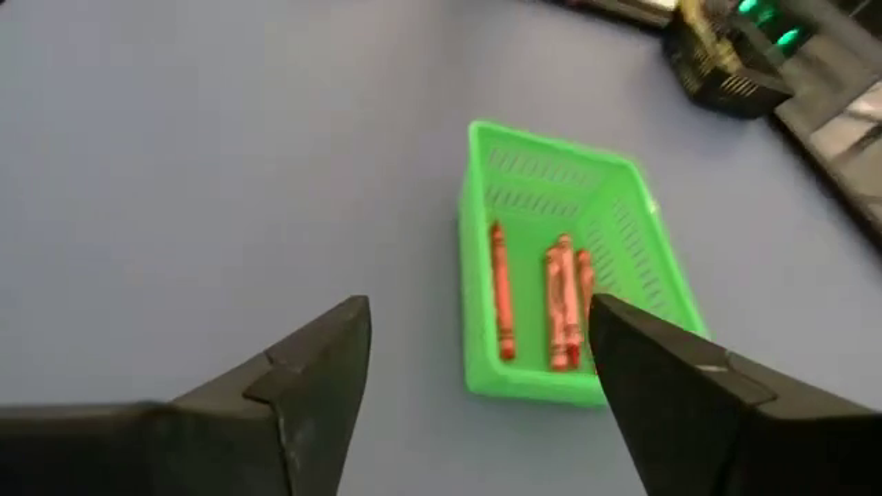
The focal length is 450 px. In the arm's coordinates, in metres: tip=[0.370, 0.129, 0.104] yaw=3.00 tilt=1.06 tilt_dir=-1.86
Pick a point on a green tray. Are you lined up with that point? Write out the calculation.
Green tray: pixel (572, 296)
Where the gripper would land if lowered straight down: (398, 450)
Error right in the picture ≈ 0.096 m
Error up in the picture ≈ 0.089 m
Picture right, in the arm's axes = (cos(yaw), sin(yaw)) = (cos(3.00), sin(3.00)) = (-0.990, 0.141)
Picture up, in the arm's axes = (-sin(yaw), cos(yaw)) = (-0.141, -0.990)
Move = error right × picture right + error up × picture up = 0.096 × (-0.990, 0.141) + 0.089 × (-0.141, -0.990) = (-0.108, -0.075) m
Target = tip + move = (0.370, 0.129) + (-0.108, -0.075) = (0.262, 0.054) m
Distance to move = √((-0.108)² + (-0.075)²) = 0.131 m
Lined up (within 0.02 m)? 0.131 ≥ 0.02, so no
